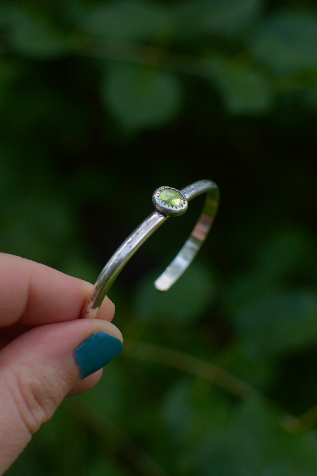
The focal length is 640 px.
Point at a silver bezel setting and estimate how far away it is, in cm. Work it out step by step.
Position in the image: (167, 207)
Edges: (152, 196), (187, 210)
Size in the image = sqrt((187 - 152)^2 + (210 - 196)^2) = 38 px
Actual size ≈ 1.0 cm
Depth = focal length * actual size / size in the image = 640 * 1.0 / 38 = 16.8 cm
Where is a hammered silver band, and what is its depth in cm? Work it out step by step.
Position in the image: (148, 231)
Edges: (81, 314), (217, 188)
Size in the image = sqrt((217 - 81)^2 + (314 - 188)^2) = 185 px
Actual size ≈ 5.1 cm
Depth = focal length * actual size / size in the image = 640 * 5.1 / 185 = 17.6 cm
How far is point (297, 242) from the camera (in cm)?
24.0
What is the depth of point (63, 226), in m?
0.242
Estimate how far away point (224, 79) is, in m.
0.205
